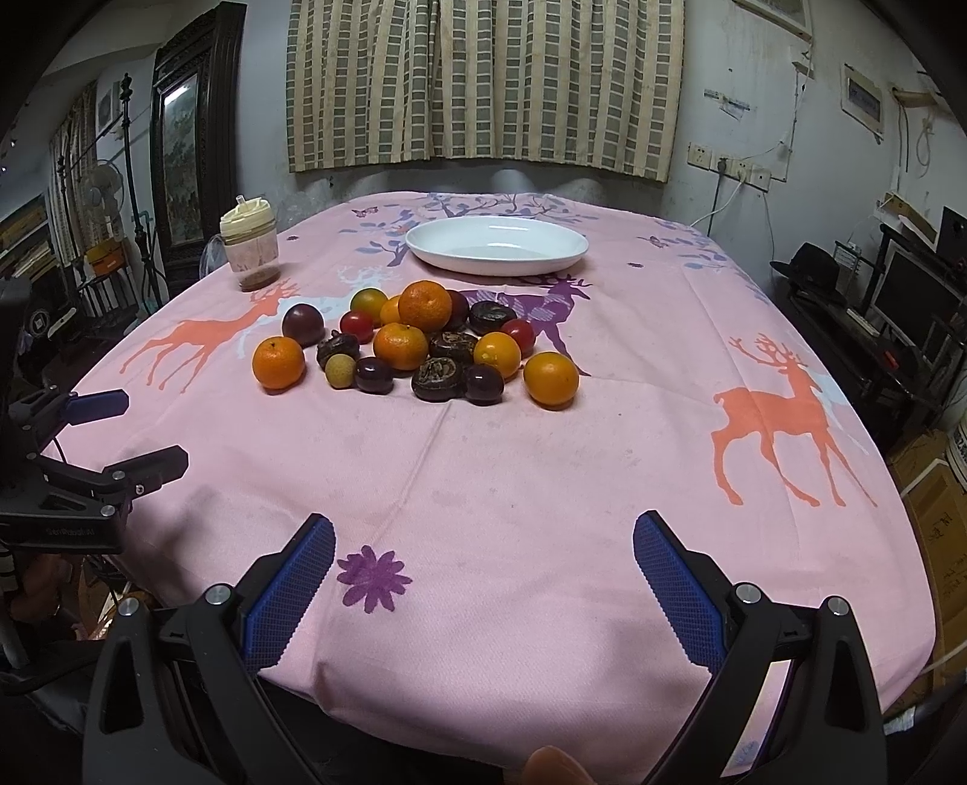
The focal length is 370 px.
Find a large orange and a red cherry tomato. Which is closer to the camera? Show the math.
Large orange: at (397, 345), depth ~ 26.9 cm
Red cherry tomato: at (354, 322), depth ~ 31.2 cm
Compare the depths: 26.9 < 31.2
Closer to the camera: large orange
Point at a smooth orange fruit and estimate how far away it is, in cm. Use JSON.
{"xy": [277, 361], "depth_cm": 25.4}
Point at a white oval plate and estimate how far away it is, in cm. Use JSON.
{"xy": [512, 246], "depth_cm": 52.9}
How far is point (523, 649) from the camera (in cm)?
12.5
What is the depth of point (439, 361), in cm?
26.8
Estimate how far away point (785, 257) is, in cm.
100.6
